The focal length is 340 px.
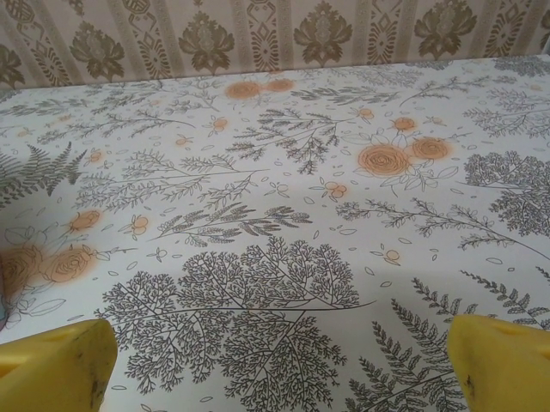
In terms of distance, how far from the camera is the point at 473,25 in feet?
1.273

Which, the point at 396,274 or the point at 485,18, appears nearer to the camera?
the point at 396,274

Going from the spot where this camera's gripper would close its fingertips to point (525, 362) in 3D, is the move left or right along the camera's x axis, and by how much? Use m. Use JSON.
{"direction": "right", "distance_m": 0.048}

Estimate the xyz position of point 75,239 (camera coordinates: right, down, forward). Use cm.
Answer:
(-14.4, 2.4, 23.7)

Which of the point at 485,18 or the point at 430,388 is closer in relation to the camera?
the point at 430,388

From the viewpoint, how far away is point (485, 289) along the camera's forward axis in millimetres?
187

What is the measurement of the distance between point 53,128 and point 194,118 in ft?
0.496

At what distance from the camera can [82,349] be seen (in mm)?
80

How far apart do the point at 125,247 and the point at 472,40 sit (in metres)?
0.444

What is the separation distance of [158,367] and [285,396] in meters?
0.067

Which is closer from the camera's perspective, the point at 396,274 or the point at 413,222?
the point at 396,274

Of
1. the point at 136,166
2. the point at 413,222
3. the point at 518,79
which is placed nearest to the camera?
the point at 413,222

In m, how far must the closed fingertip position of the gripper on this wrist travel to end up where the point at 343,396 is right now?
0.088

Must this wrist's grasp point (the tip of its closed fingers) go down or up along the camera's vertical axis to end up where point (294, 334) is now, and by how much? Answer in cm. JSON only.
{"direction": "down", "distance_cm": 3.3}

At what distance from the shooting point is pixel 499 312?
17.8 cm

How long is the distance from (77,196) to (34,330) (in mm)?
113

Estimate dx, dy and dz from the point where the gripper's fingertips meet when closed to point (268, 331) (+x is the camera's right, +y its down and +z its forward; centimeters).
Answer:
(-0.6, 3.2, 8.7)

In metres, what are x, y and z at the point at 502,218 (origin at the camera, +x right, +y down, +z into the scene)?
(0.149, 0.008, 0.221)

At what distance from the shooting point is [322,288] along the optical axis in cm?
19.6

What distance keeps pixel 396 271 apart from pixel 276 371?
0.090 m

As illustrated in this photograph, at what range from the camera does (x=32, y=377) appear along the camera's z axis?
65 millimetres

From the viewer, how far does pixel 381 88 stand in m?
0.349

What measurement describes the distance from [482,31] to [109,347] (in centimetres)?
48.4

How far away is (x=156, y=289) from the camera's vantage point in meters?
0.204

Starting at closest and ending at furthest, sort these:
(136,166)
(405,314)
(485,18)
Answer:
(405,314), (136,166), (485,18)

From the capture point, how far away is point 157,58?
0.426 metres

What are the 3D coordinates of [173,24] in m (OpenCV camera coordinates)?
(-0.124, -0.216, 0.396)
